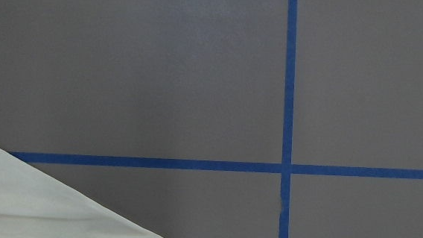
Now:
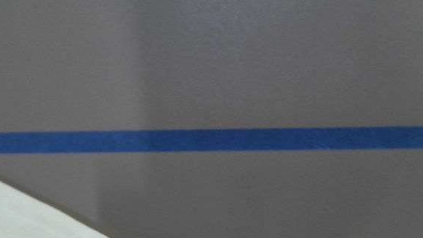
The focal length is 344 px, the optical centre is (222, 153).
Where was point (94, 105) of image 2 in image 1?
[97, 144]
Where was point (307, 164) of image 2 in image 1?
[191, 175]
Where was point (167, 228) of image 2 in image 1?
[125, 201]
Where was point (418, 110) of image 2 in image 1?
[238, 155]
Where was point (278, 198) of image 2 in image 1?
[177, 190]
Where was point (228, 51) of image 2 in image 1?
[159, 125]
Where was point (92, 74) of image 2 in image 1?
[98, 130]
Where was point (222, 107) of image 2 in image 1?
[155, 148]
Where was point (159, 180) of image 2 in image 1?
[124, 179]
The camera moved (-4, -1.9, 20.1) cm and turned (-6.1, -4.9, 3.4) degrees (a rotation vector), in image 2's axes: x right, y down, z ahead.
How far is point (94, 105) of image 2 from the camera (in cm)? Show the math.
In image 1: (97, 144)
Lens distortion: small
Corrected for the turn = (97, 144) rotated by (6.1, 4.9, -3.4) degrees = (127, 114)
Parallax in x = 127 - 94 = 33 px
Pixels from centre = 127 - 222 = -95 px
Depth = (focal length × move right - pixels from centre × move ahead) / parallax = (344 × (-4) - (-95) × 20.1) / 33 = (-1376 - (-1909.5)) / 33 = 533.5 / 33 = 16.2 cm
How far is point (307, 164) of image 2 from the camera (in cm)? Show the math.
In image 1: (191, 175)
Lens distortion: small
Corrected for the turn = (191, 175) rotated by (6.1, 4.9, -3.4) degrees = (221, 139)
Parallax in x = 221 - 307 = -86 px
Pixels from centre = 221 - 222 = -1 px
Depth = (focal length × move right - pixels from centre × move ahead) / parallax = (344 × (-4) - (-1) × 20.1) / (-86) = (-1376 - (-20.1)) / (-86) = -1355.9 / (-86) = 15.8 cm
